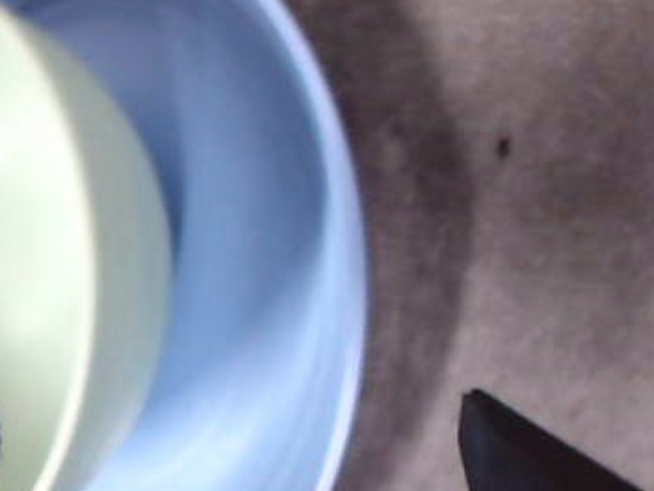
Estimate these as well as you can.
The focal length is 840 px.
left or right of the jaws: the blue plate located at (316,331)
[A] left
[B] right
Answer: B
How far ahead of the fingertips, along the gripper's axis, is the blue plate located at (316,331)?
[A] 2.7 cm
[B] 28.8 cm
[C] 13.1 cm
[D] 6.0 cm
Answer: D
